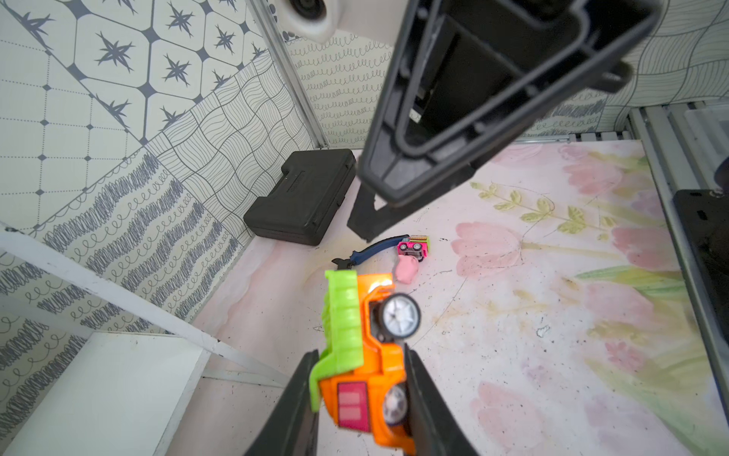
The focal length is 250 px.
Prompt: Quick one: depth of the surface at (369, 207)? Use cm. Round it. Digits only.
Response: 14

Prompt: Quick one: depth of the surface at (357, 52)? Use cm. Round it. Digits only.
Response: 60

Prompt: Quick one: depth of the surface at (481, 422)? Use cm. Round it. Digits only.
Response: 28

Prompt: Quick one: depth of the surface at (532, 258)? Use cm. Round it. Digits only.
Response: 37

Prompt: Quick one: depth of the surface at (158, 425)? Use cm. Round it. Digits only.
Response: 22

Prompt: Quick one: depth of the surface at (434, 277)? Use cm. Round it. Digits only.
Response: 40

